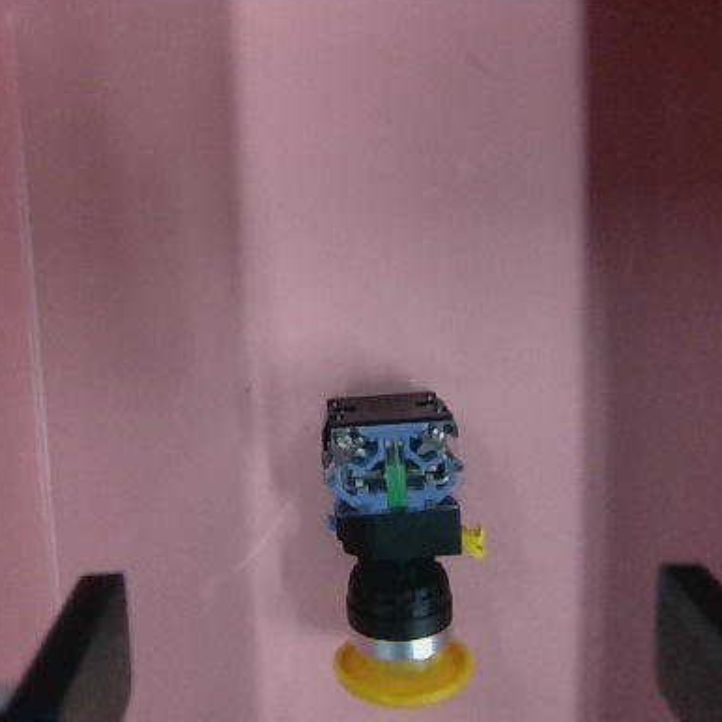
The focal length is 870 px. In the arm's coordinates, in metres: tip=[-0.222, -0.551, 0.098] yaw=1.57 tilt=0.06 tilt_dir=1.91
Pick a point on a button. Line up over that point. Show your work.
Button: pixel (397, 552)
Where the gripper would land: (355, 478)
Error right in the image: about 0.010 m
Error up in the image: about -0.020 m
Image right, in the arm's axes = (cos(yaw), sin(yaw)) = (cos(1.57), sin(1.57)) = (0.001, 1.000)
Image up, in the arm's axes = (-sin(yaw), cos(yaw)) = (-1.000, 0.001)
Move = error right * image right + error up * image up = 0.010 * (0.001, 1.000) + (-0.020) * (-1.000, 0.001) = (0.020, 0.010) m
Goal = tip + move = (-0.222, -0.551) + (0.020, 0.010) = (-0.202, -0.541) m
Distance to move = sqrt(0.020^2 + 0.010^2) = 0.022 m
Lined up already (within 0.02 m)? 0.022 >= 0.02, so no
